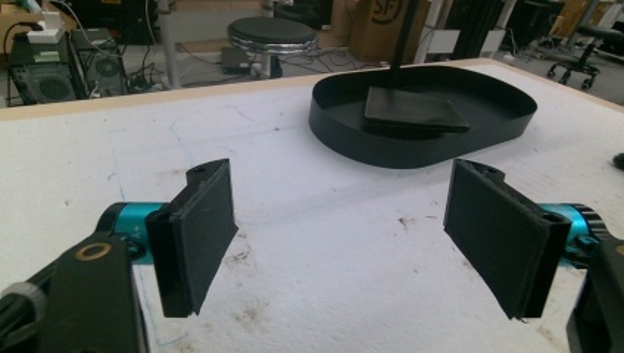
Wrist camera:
[request] Let me know the depth of the spot at (378,202).
[reply] 248 millimetres.
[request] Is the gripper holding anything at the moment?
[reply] No, nothing
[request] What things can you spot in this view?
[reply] Two black gripper jaws, a white table, a black oval tray, a round stool, a cardboard box, computer towers and cables.
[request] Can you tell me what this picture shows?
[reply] An open black gripper with teal parts is over a white tabletop, with a low-walled black oval tray further back and a cluttered room behind it.
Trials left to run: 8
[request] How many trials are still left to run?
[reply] 8 trials
